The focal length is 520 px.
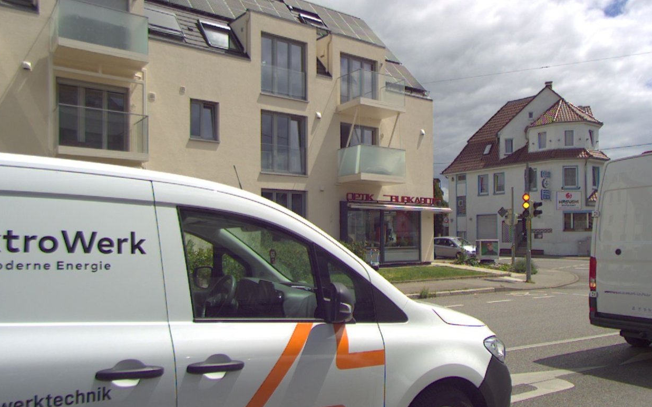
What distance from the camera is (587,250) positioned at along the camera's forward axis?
684cm

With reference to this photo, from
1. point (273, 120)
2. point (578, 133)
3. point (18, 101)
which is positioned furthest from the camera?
point (578, 133)

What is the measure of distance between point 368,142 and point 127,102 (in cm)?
861

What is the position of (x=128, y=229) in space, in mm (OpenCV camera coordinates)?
(-829, 108, 2186)

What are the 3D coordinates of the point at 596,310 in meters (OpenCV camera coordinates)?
(3.54, 1.34, 6.68)

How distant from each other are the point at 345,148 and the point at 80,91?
30.9ft

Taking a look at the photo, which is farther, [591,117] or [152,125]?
[591,117]

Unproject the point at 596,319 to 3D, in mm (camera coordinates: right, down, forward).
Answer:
(3508, 1440, 6608)

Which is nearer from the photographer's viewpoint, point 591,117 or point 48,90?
point 48,90

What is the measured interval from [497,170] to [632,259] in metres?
40.6

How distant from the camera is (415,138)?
23569mm

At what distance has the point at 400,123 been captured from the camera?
23005 millimetres

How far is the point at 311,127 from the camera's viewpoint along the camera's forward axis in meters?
20.2

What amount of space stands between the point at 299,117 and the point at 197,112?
13.9ft

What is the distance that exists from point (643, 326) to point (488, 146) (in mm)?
42401

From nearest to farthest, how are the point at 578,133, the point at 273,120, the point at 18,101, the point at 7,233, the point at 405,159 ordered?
the point at 7,233, the point at 18,101, the point at 273,120, the point at 405,159, the point at 578,133

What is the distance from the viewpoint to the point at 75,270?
2.04 meters

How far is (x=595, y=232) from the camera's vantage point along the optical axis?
6808mm

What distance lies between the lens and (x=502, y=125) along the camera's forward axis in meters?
45.0

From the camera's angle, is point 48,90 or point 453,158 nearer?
point 48,90

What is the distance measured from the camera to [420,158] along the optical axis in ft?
78.0

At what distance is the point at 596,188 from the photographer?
6822mm

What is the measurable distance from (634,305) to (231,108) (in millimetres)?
14621
